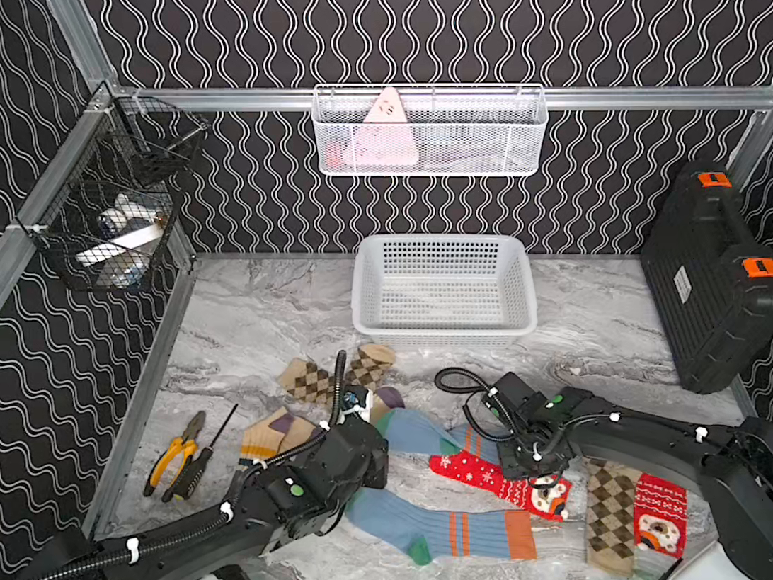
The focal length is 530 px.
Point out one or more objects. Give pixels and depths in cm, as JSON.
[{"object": "yellow handled pliers", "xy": [168, 469], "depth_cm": 91.0}, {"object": "black screwdriver", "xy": [190, 478], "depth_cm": 87.8}]
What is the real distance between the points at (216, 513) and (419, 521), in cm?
40.2
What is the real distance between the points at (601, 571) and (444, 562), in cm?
24.1
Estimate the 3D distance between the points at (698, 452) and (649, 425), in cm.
6.7
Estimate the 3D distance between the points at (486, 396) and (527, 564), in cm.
28.7
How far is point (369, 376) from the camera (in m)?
1.01
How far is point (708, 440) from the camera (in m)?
0.51
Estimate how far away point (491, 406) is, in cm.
75.1
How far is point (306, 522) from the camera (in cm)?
59.6
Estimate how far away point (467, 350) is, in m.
1.07
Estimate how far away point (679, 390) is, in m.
1.00
